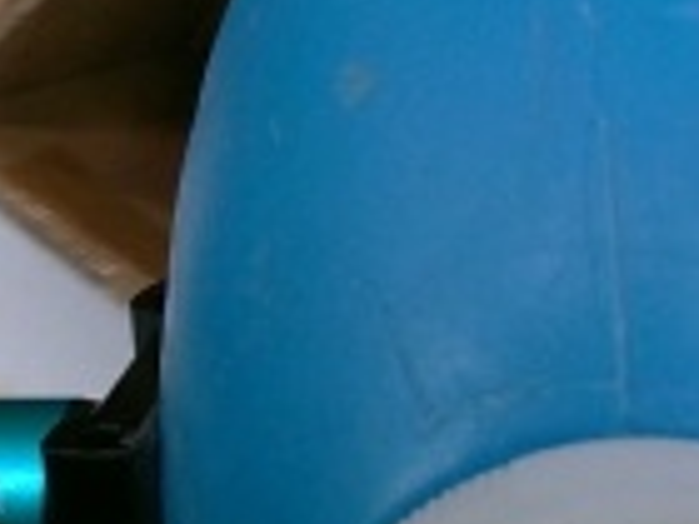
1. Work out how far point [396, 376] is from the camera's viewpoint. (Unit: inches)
3in, roughly.
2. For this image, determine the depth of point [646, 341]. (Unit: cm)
About 8cm.
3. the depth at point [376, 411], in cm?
8cm, roughly.
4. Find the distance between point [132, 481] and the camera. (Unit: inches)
Roughly 4in.
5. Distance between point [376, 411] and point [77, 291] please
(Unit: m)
Estimated: 0.28m.
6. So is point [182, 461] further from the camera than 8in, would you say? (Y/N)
N.
